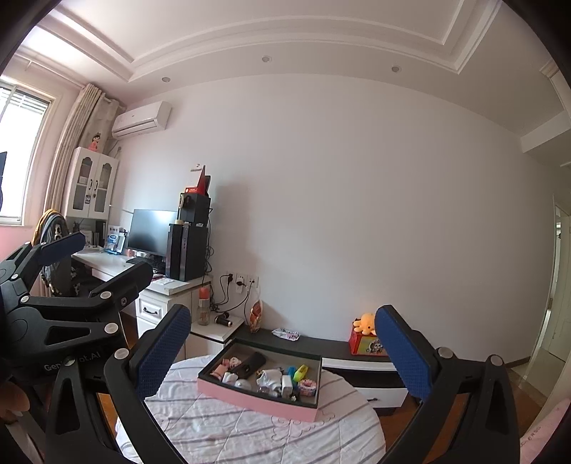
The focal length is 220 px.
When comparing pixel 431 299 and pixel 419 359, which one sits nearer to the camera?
pixel 419 359

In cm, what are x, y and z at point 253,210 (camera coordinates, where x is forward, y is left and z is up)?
(161.5, 20.9, 25.1)

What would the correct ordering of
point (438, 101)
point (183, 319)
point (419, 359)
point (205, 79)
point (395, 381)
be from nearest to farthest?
point (419, 359), point (183, 319), point (395, 381), point (438, 101), point (205, 79)

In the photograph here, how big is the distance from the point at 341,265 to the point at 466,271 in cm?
111.2

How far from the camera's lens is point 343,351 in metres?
1.319

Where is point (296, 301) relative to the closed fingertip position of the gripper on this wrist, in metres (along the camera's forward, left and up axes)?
(1.423, -0.107, -0.376)

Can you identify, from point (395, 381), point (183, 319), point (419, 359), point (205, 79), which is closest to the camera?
point (419, 359)

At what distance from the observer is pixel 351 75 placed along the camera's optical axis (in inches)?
56.89

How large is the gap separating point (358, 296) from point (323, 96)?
164.1 centimetres

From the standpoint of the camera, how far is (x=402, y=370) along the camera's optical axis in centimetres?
8.1

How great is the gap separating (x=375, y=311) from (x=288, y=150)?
1369 millimetres

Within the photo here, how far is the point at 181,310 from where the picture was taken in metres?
0.102

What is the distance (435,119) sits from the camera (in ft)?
4.458

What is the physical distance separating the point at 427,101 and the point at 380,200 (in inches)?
46.64

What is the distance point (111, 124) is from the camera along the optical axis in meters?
1.855

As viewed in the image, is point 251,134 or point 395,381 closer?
point 395,381

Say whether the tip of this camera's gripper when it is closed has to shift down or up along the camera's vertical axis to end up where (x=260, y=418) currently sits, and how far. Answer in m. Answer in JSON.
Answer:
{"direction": "down", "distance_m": 0.344}

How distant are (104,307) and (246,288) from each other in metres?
1.555

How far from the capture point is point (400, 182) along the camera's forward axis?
1435mm

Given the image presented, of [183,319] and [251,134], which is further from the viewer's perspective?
[251,134]

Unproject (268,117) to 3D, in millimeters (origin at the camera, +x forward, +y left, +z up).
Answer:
(1609, 106, 1053)

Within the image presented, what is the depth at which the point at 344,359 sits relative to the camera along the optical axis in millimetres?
1201

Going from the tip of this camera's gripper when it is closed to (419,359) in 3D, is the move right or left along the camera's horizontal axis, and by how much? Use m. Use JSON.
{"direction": "right", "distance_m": 0.057}

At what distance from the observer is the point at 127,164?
188.5 centimetres

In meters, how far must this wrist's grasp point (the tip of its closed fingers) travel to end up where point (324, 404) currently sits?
0.483

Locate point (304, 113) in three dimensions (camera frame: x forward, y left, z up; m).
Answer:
(1.559, -0.186, 1.069)

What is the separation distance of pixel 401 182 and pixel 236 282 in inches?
56.93
